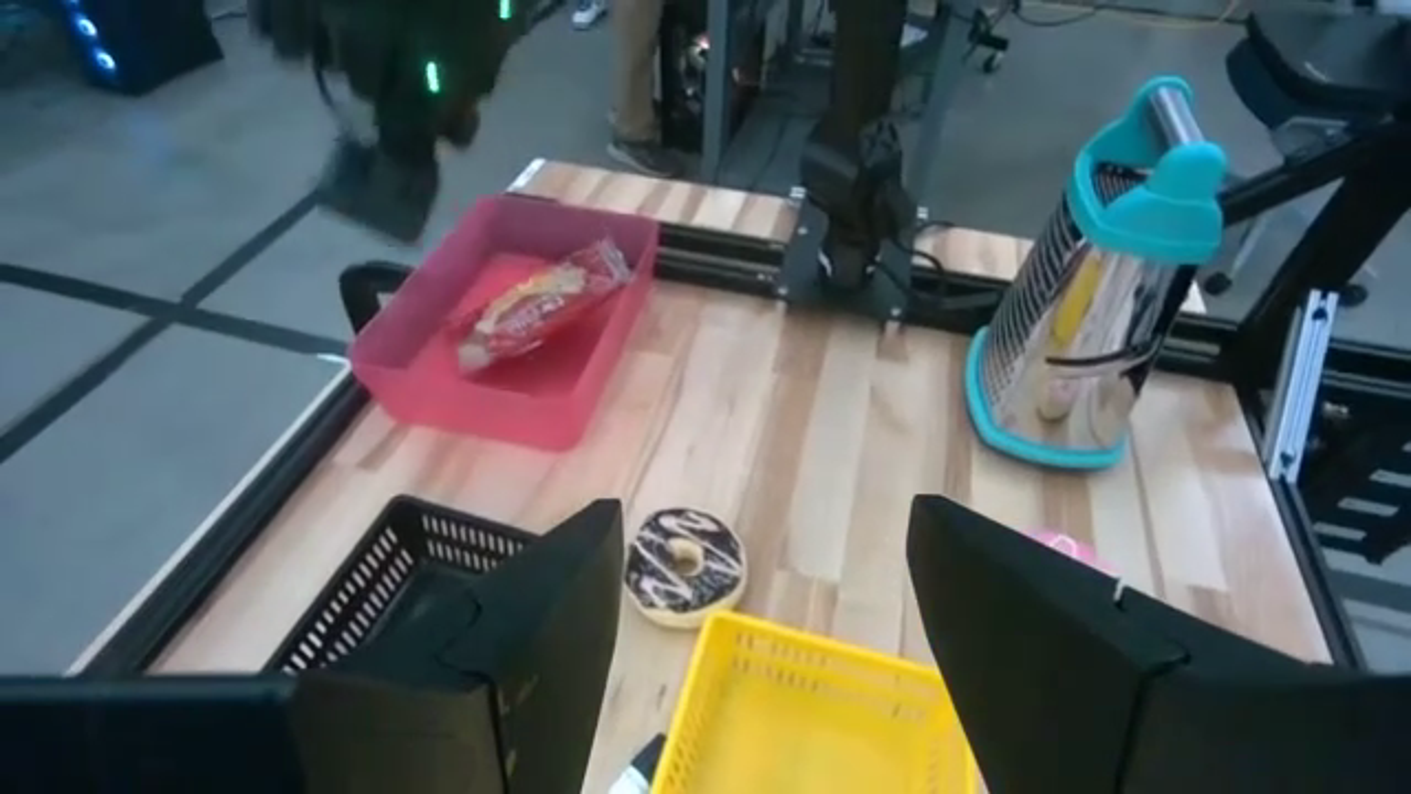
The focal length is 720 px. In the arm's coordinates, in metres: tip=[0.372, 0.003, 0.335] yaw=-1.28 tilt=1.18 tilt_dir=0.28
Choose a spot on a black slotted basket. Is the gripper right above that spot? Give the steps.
Black slotted basket: at (424, 541)
Spot straight below the gripper: below the image
Gap right in the image ≈ -0.199 m
Gap up in the image ≈ 0.224 m
Image right, in the arm's axes = (cos(yaw), sin(yaw)) = (cos(-1.28), sin(-1.28)) = (0.287, -0.958)
Image up, in the arm's axes = (-sin(yaw), cos(yaw)) = (0.958, 0.287)
Move = gap right × image right + gap up × image up = -0.199 × (0.287, -0.958) + 0.224 × (0.958, 0.287) = (0.157, 0.255) m
Goal = tip + move = (0.372, 0.003) + (0.157, 0.255) = (0.529, 0.258) m
Length of the move = √(0.157² + 0.255²) = 0.299 m
Lined up (within 0.02 m)? 0.299 ≥ 0.02, so no
